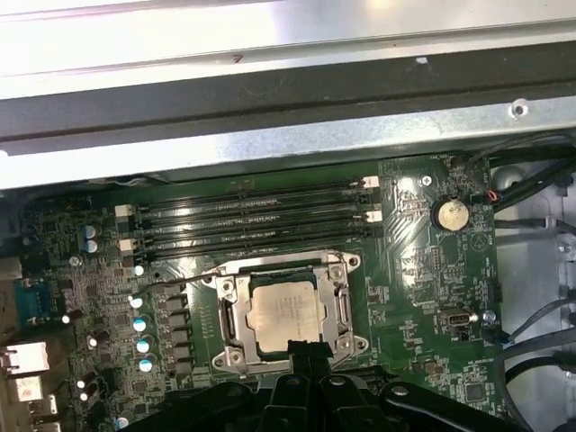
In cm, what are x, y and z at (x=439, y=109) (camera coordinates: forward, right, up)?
(8.0, 3.4, 2.5)

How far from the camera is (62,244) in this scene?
0.228 metres

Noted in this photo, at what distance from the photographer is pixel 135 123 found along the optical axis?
0.252ft

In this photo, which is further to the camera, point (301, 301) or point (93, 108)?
point (301, 301)

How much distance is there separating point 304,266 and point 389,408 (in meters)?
0.128

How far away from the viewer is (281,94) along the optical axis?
0.077 m

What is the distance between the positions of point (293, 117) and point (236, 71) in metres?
0.016

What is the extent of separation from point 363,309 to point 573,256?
15.7cm

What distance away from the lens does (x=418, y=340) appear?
0.239 m

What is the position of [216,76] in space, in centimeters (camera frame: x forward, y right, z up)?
(7.6, -1.5, 3.1)

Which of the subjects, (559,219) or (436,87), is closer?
(436,87)

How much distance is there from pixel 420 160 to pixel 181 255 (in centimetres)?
16.7

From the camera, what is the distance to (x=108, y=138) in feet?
0.253

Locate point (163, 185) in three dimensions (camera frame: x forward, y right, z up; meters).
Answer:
(0.228, -0.080, 0.022)

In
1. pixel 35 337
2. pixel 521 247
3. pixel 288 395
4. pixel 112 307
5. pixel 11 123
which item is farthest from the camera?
pixel 521 247

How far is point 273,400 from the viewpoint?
10.1 cm

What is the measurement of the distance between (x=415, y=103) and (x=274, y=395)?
87 mm

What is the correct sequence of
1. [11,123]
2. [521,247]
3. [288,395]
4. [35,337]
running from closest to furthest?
[11,123]
[288,395]
[35,337]
[521,247]

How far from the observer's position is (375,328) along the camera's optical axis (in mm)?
238

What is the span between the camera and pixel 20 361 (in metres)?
0.201

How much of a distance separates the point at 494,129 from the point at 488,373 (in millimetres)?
224

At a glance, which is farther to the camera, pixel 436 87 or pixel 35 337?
pixel 35 337

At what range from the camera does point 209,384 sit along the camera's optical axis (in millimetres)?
235
